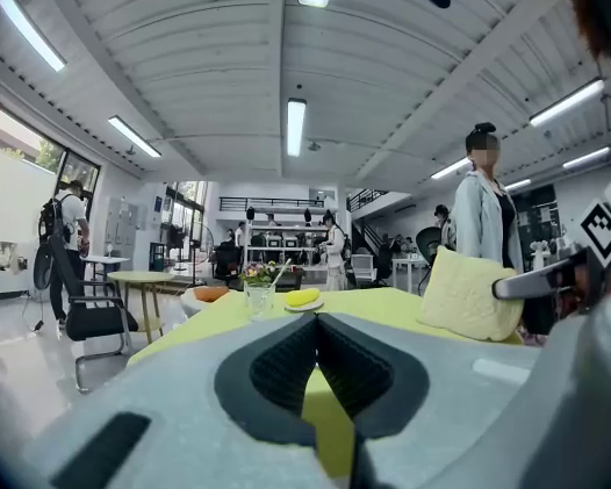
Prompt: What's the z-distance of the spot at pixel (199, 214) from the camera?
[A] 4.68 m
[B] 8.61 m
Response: A

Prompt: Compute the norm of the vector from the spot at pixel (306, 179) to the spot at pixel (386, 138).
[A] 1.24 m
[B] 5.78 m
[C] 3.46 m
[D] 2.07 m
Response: D

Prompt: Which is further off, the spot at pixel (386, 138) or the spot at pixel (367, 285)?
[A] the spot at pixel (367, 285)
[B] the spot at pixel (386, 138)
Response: A

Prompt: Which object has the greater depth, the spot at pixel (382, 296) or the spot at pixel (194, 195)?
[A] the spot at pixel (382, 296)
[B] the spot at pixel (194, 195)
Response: B

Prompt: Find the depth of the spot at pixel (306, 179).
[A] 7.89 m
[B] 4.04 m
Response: B

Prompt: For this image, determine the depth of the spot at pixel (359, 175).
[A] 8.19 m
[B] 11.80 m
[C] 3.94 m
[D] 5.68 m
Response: C

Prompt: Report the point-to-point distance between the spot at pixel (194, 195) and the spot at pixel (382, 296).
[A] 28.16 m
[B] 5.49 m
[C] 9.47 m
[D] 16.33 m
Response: B

